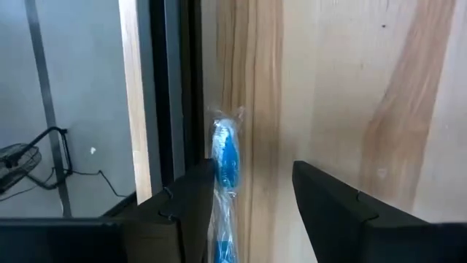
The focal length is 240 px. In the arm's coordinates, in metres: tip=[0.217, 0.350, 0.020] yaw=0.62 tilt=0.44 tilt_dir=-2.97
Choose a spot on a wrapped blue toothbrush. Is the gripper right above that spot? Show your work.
Wrapped blue toothbrush: pixel (227, 158)
Where the gripper would land: (260, 171)
Gap right in the picture: about -0.011 m
Gap up in the picture: about 0.009 m
Picture right, in the arm's axes = (cos(yaw), sin(yaw)) = (cos(0.62), sin(0.62)) = (0.814, 0.581)
Picture up, in the arm's axes = (-sin(yaw), cos(yaw)) = (-0.581, 0.814)
Move = gap right * picture right + gap up * picture up = -0.011 * (0.814, 0.581) + 0.009 * (-0.581, 0.814) = (-0.014, 0.001) m
New position = tip + move = (0.217, 0.350) + (-0.014, 0.001) = (0.203, 0.351) m
Distance to move = sqrt((-0.014)^2 + 0.001^2) = 0.014 m
Lined up (within 0.02 m)? 0.014 < 0.02, so yes
